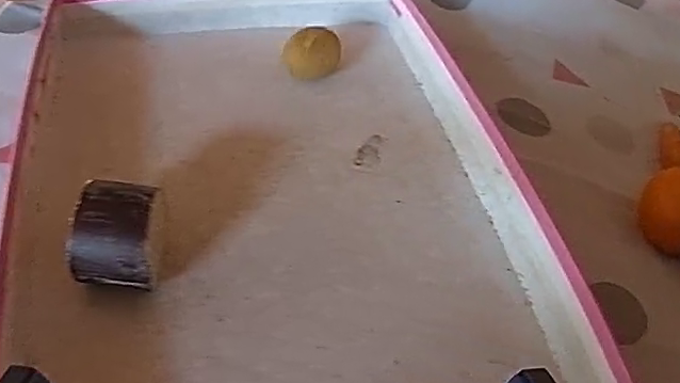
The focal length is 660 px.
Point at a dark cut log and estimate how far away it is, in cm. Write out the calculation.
Pixel: (116, 234)
Opposite edges: (108, 287), (114, 181)
Apparent size = √((114 − 108)² + (287 − 181)²) = 106 px
Real size ≈ 3.5 cm
Distance from the camera = focal length × real size / apparent size = 660 × 3.5 / 106 = 21.8 cm
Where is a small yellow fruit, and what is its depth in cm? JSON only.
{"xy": [310, 52], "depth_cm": 31.4}
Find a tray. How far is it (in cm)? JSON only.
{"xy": [537, 239], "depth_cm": 22.7}
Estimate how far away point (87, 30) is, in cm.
33.5
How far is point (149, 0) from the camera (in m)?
0.335
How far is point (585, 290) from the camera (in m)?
0.203
